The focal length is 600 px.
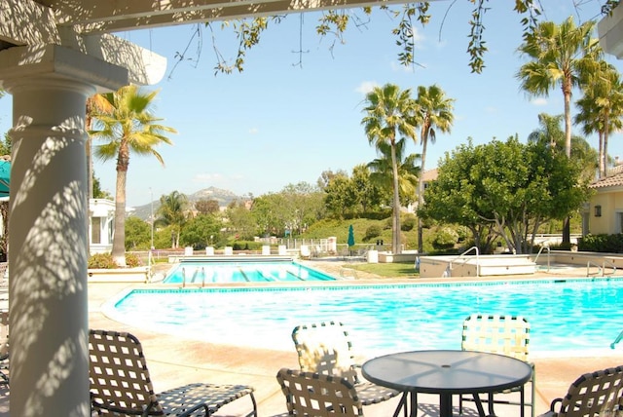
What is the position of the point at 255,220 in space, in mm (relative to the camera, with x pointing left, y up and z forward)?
(4973, -1081, 53438)

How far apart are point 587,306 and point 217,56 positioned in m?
13.6

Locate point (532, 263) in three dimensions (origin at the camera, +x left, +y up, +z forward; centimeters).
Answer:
(-740, -184, 2009)

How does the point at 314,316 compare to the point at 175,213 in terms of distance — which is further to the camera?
the point at 175,213

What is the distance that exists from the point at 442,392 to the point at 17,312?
2208mm

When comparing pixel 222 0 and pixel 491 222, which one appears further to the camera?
pixel 491 222

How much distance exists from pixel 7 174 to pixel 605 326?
38.7ft

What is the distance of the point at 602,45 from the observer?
278 cm

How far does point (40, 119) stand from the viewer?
291cm

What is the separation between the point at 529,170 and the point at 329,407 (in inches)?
928

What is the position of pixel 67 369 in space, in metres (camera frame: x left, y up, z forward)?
(1.18, -0.78, 2.92)

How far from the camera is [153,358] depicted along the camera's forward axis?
23.3ft

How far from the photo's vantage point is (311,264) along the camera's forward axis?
93.6 ft

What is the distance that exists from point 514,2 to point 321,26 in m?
1.50

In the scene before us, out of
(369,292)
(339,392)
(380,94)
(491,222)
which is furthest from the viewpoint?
(380,94)

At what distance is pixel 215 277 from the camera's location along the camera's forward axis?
1000 inches

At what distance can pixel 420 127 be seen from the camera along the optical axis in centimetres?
3300

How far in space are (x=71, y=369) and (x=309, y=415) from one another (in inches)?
46.5

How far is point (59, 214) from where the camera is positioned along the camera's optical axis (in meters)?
2.93

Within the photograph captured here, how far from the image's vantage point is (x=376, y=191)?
172 feet

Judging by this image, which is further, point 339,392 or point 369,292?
point 369,292

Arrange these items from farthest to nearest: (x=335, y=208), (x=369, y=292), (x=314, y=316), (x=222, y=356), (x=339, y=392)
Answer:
(x=335, y=208) > (x=369, y=292) > (x=314, y=316) > (x=222, y=356) > (x=339, y=392)

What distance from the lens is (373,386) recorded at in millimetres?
4398
